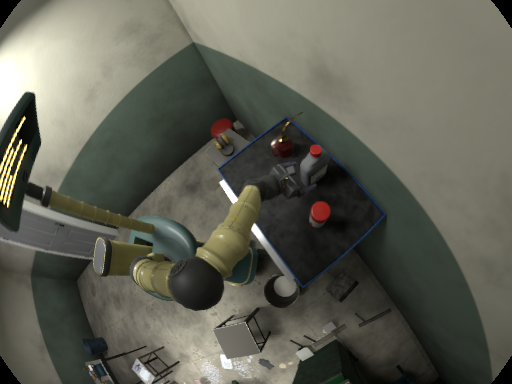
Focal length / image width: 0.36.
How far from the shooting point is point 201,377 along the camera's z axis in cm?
129.1

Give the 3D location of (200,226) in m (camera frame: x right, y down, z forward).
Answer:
(-0.603, 0.375, 1.904)

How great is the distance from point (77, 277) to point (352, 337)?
4838 millimetres

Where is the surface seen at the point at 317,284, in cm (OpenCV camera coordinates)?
(54.9, 82.6, 143.0)

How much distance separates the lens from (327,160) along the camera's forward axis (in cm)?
62.7

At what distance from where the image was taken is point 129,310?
1785 mm

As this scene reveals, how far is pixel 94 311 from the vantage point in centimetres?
193.5

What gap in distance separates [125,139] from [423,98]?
210.3 centimetres

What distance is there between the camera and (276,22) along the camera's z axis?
1.289 ft

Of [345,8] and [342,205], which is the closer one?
[345,8]

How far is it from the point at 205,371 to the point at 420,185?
250.9 cm

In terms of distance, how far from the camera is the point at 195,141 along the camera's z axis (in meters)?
2.112

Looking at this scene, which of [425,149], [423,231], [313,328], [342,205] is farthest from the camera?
[313,328]

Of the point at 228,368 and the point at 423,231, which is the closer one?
the point at 423,231

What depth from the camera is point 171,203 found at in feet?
6.916

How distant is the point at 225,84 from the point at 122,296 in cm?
306.4

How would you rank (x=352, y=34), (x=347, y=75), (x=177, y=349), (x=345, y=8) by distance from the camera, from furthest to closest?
(x=177, y=349), (x=347, y=75), (x=352, y=34), (x=345, y=8)

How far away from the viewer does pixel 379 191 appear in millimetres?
593

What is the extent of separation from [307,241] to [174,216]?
70.60 inches

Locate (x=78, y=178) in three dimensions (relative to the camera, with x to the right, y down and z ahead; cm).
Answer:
(-192.8, -14.7, 131.9)

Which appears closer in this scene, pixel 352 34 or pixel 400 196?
pixel 352 34

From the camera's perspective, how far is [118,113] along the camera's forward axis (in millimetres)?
1233

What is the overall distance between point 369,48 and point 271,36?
37.7cm
